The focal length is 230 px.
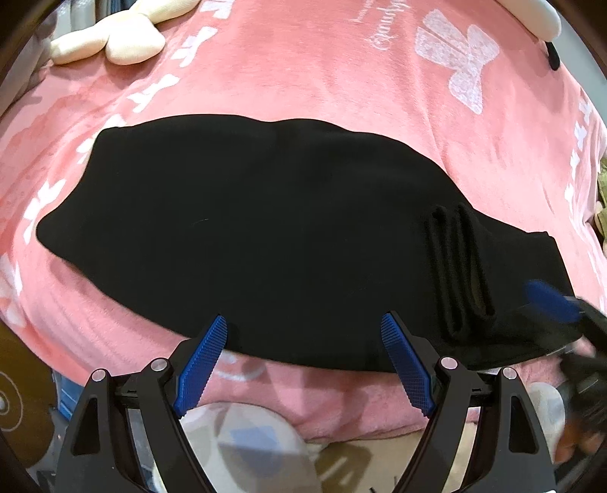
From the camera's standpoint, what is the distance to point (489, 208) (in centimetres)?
28.3

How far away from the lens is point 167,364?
2.73 inches

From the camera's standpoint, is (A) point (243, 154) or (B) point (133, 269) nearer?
(B) point (133, 269)

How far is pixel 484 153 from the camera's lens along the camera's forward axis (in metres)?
0.353

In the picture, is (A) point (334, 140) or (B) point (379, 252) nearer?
(B) point (379, 252)

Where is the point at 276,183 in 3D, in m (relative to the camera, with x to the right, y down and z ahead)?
(-0.023, -0.057, 0.185)

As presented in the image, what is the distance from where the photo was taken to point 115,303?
146 mm

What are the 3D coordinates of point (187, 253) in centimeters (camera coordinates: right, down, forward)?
(-8.4, 0.0, 15.4)

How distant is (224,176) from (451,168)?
371 millimetres

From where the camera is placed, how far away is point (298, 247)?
166mm

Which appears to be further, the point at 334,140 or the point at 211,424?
the point at 334,140

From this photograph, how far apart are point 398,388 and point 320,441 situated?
92 millimetres

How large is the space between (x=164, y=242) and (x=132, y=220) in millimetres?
41

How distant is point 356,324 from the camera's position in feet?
0.486

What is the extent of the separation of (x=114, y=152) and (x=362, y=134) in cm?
26.5

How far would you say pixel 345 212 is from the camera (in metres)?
0.184

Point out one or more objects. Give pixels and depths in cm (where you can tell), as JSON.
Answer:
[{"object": "cream flower-shaped cushion", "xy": [110, 41]}, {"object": "pink blanket", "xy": [303, 76], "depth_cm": 32.8}, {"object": "black pants", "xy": [265, 235], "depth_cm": 16.6}]

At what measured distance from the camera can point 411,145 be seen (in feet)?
1.091
